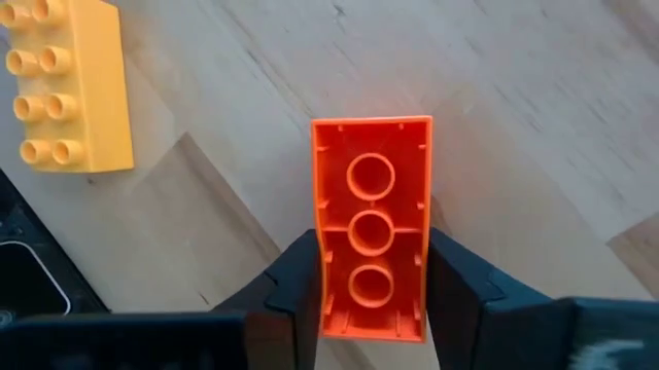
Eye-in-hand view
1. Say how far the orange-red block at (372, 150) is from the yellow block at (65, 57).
11.4 centimeters
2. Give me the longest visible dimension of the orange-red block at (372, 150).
5.9 centimeters
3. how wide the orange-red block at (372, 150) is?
2.9 centimeters
